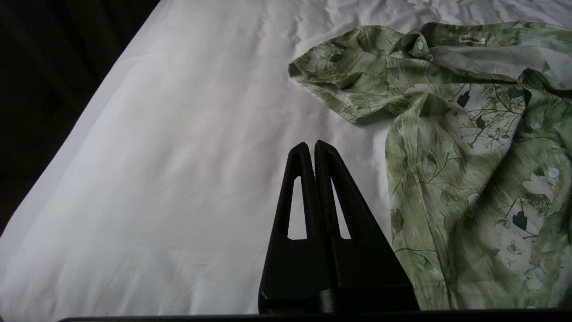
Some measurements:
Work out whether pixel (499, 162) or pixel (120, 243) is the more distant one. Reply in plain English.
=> pixel (499, 162)
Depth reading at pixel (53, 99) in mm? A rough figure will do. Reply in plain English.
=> 1040 mm from the camera.
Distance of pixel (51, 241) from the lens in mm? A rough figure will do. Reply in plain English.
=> Around 305 mm.
